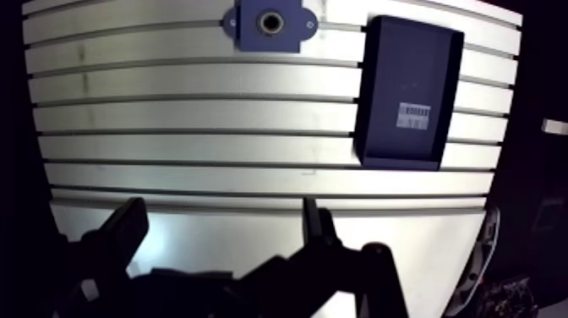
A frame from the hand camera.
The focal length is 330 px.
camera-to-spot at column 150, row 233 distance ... 51 centimetres
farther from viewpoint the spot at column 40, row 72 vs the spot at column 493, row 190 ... the spot at column 493, row 190
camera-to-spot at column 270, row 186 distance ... 48 centimetres
